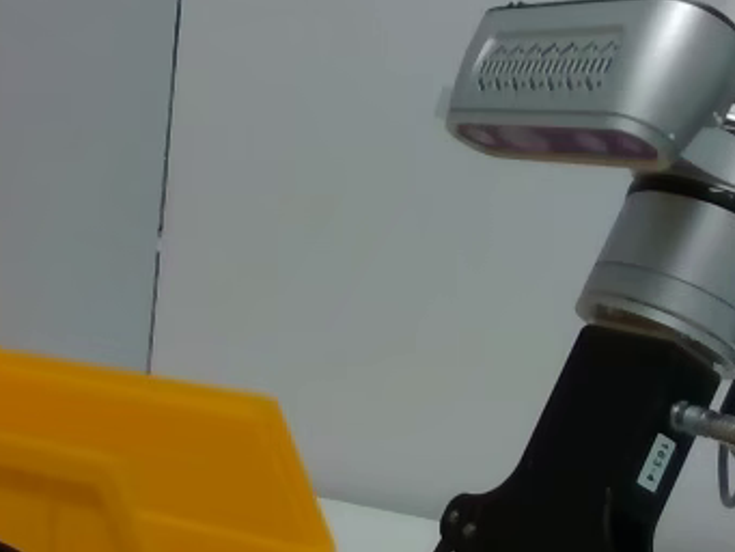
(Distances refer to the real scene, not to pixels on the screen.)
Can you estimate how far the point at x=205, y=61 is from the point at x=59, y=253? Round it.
0.18 meters.

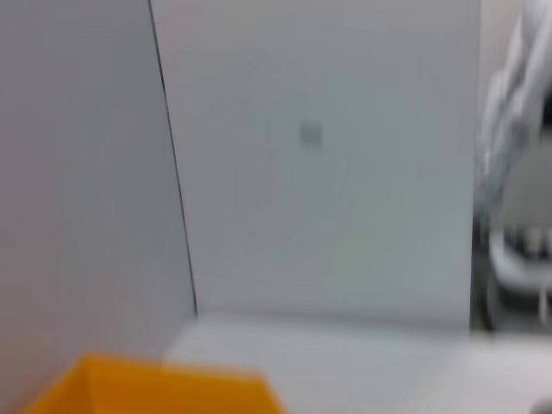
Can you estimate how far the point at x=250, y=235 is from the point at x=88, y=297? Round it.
0.26 meters.

